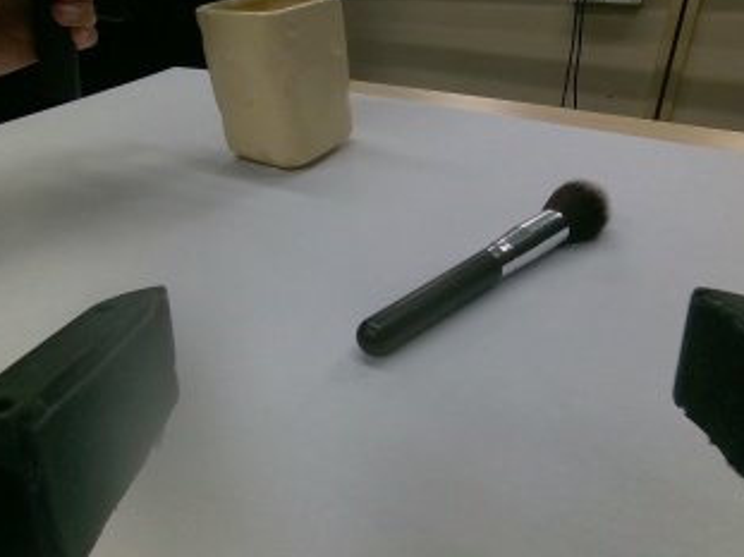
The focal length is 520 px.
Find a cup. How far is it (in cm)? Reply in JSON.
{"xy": [273, 37], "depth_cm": 32.5}
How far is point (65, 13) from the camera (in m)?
0.310
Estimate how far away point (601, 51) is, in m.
1.353
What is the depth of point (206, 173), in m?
0.390
